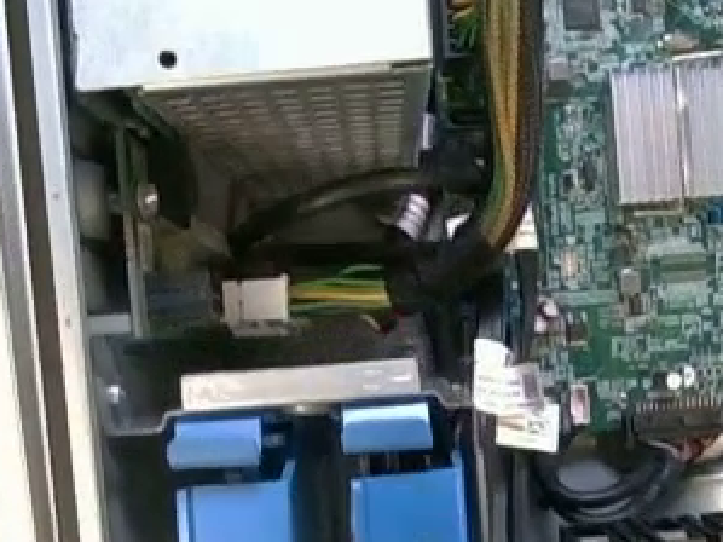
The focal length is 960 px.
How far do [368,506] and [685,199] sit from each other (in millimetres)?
187

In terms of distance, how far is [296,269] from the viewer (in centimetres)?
25.9

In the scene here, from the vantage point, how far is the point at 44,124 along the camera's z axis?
0.549 feet

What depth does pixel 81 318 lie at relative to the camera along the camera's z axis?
0.545 ft

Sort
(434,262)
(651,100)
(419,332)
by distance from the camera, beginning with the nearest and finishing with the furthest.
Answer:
1. (434,262)
2. (419,332)
3. (651,100)

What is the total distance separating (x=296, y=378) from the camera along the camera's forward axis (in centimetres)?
17.7

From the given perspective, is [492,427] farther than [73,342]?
Yes

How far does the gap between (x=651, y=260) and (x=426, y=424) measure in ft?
0.556

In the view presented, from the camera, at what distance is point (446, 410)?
178 millimetres

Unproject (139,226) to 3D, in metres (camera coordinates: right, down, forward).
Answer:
(-0.045, -0.009, 0.197)

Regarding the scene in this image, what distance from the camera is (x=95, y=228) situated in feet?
0.582

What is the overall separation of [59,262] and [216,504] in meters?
0.052

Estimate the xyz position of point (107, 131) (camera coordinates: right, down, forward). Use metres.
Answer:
(-0.049, -0.026, 0.187)

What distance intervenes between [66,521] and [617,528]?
0.155m

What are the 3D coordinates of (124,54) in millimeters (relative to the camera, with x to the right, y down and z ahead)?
(-41, -37, 172)

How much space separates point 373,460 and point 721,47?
0.208 m

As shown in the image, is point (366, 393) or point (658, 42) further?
point (658, 42)

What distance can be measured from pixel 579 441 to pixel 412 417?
0.545 ft

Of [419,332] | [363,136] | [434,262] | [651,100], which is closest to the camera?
[363,136]

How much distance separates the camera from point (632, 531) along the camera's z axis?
0.844ft

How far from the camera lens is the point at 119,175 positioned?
0.193 metres

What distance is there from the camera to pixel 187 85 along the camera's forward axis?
0.172 m

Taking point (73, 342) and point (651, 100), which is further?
point (651, 100)
